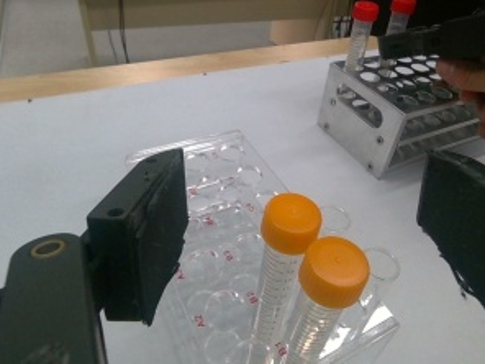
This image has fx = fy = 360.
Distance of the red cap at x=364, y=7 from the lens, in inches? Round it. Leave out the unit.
12
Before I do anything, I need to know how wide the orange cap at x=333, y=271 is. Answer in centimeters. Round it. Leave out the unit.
2
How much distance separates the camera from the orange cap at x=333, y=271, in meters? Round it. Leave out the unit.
0.11
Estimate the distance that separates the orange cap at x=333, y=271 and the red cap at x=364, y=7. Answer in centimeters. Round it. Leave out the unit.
27
